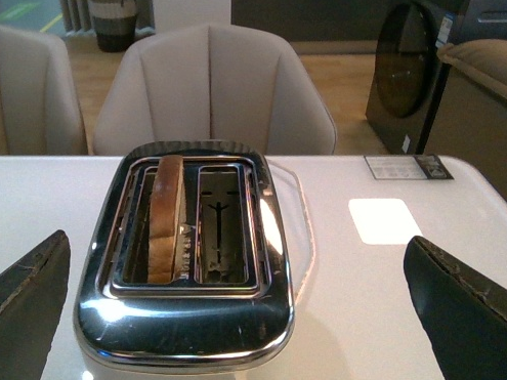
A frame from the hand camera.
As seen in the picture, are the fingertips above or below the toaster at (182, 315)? above
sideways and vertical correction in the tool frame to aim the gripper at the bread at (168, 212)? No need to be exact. 3 cm to the left; 12 cm down
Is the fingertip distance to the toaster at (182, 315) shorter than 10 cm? no
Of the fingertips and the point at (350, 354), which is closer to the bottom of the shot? the point at (350, 354)
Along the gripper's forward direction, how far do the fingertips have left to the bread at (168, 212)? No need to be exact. 16 cm
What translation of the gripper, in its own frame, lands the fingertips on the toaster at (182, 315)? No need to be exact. 2 cm to the left; 15 cm down; 10 cm forward
